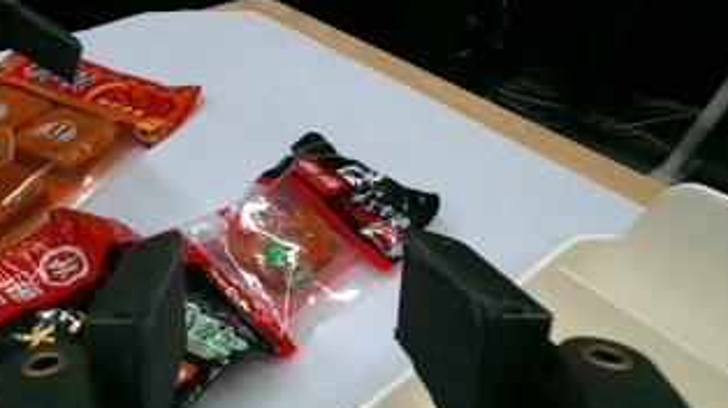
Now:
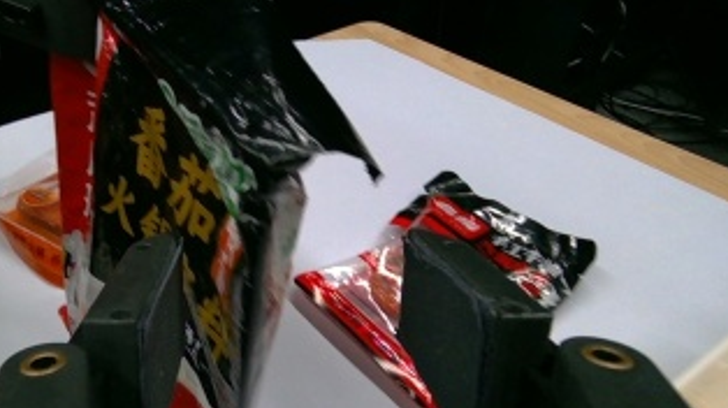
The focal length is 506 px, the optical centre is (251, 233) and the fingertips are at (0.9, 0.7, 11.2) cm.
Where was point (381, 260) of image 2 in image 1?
[241, 216]
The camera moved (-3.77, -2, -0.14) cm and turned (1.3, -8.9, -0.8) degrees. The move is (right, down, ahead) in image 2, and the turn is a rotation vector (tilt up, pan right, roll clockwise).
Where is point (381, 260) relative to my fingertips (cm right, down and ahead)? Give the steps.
Same point in image 1: (241, 216)
Lens distortion: small
With the camera's turn undone = (241, 216) rotated by (-1.3, 8.9, 0.8) degrees = (320, 228)
Parallax in x = 320 - 381 = -61 px
Pixels from centre = 320 - 251 = 69 px
Depth = (focal length * move right - pixels from centre * move ahead) / parallax = (506 * (-3.77) - 69 * (-0.14)) / (-61) = (-1907.62 - (-9.66)) / (-61) = -1897.96 / (-61) = 31.1 cm
Right of the camera = (x - centre x) * depth / focal length = (381 - 251) * 31.1 / 506 = 8.0 cm
Down from the camera = (y - centre y) * depth / focal length = (260 - 233) * 31.1 / 506 = 1.7 cm
Offset = (right, down, depth) - fingertips = (8.0, 1.7, 31.1) - (0.9, 0.7, 11.2) = (7.1, 1.0, 19.9) cm
If I closed now, would that point be between the fingertips? no
